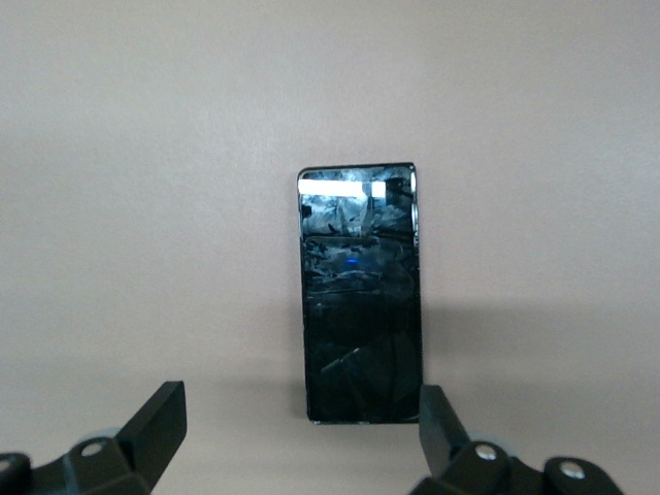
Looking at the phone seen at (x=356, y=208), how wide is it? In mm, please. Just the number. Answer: 67
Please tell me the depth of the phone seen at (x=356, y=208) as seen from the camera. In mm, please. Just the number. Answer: 230
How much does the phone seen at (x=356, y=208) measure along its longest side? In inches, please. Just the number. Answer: 5.9
